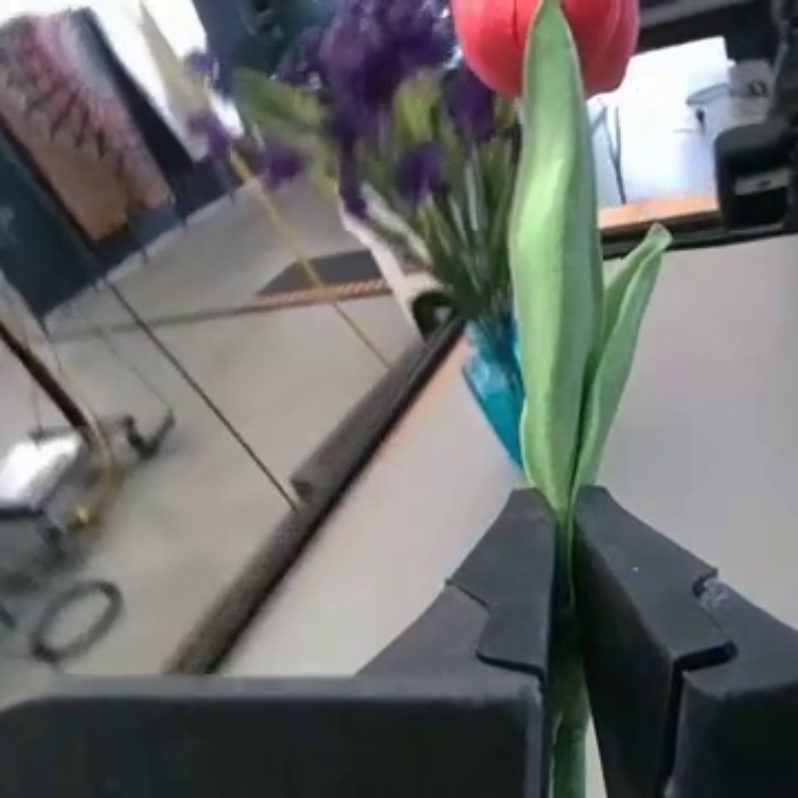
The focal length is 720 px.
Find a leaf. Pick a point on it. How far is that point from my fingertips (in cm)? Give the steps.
Where the fingertips would meet: at (551, 531), depth ≈ 11.0 cm
Leaf: at (555, 264), depth ≈ 10.6 cm
Forward = object depth - fingertip depth = 10.6 - 11.0 = -0.4 cm
Right of the fingertips ≈ 0.0 cm
Down from the fingertips ≈ -4.0 cm
Total distance = √(forward² + right² + down²) = √((-0.4)² + 0.0² + (-4.0)²) = 4.0 cm
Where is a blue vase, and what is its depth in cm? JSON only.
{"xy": [495, 386], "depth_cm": 51.5}
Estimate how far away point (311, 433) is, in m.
2.527
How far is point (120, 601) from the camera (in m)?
2.112
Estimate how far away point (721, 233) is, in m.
0.772
